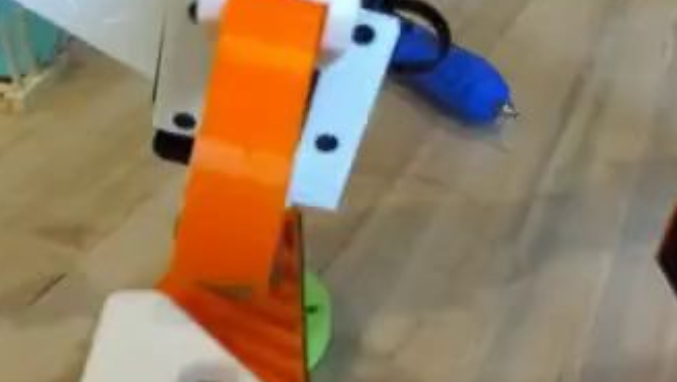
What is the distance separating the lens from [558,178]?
0.52 meters

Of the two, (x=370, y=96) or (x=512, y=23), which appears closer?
(x=370, y=96)

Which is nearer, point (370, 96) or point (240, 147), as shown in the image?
point (240, 147)

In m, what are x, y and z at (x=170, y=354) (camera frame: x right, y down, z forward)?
(-0.026, 0.025, 0.115)

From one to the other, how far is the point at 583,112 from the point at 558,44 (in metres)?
0.13

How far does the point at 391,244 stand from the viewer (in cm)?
45.8

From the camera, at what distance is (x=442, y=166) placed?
1.742 feet

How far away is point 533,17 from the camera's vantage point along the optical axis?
75.4 centimetres

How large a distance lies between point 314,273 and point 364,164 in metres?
0.12

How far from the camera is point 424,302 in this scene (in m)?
0.42

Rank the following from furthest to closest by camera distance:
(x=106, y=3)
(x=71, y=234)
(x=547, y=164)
(x=547, y=164) → (x=71, y=234) → (x=106, y=3)

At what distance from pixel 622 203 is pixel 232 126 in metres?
0.42

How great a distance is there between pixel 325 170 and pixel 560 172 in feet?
1.07

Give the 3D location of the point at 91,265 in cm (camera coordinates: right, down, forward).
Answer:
(-14.5, 4.4, 43.7)

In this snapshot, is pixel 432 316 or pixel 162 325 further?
pixel 432 316

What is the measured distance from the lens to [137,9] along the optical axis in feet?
0.79

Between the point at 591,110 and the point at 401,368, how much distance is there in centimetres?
31.7

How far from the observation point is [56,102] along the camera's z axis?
0.60 meters

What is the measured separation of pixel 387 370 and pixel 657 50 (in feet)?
1.55

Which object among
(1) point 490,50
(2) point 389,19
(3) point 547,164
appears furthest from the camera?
(1) point 490,50

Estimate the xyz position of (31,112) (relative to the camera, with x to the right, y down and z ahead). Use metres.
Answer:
(-0.243, -0.062, 0.586)

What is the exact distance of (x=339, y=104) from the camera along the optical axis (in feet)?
0.74

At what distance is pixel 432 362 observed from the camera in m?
0.38
